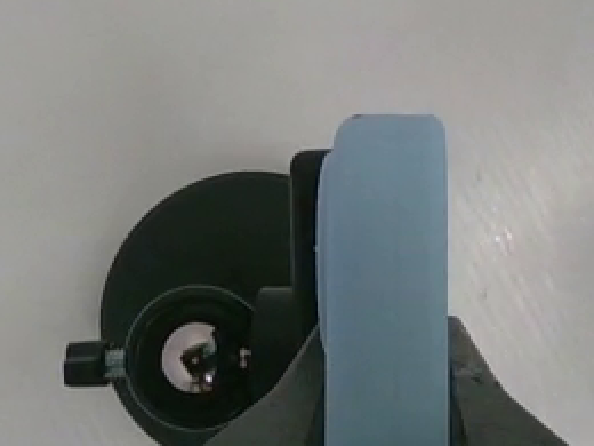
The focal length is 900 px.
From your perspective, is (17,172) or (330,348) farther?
(17,172)

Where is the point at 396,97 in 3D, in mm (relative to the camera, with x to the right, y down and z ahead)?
(39, -48, 343)

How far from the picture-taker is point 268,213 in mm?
337

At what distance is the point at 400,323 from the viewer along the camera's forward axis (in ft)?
0.291

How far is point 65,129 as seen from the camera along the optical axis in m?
0.354

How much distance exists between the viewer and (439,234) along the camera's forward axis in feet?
0.297

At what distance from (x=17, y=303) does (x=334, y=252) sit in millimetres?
284

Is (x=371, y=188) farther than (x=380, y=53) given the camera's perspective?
No

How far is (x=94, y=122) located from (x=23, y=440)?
0.402ft

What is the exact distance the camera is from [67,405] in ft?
1.143

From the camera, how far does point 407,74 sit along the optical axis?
0.343 meters

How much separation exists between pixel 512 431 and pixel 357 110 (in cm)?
26.0

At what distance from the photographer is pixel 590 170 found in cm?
33.4

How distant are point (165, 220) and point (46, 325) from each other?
6.2 centimetres

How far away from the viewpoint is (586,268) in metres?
0.333

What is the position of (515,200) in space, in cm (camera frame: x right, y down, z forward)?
(8.4, -0.9, 33.7)
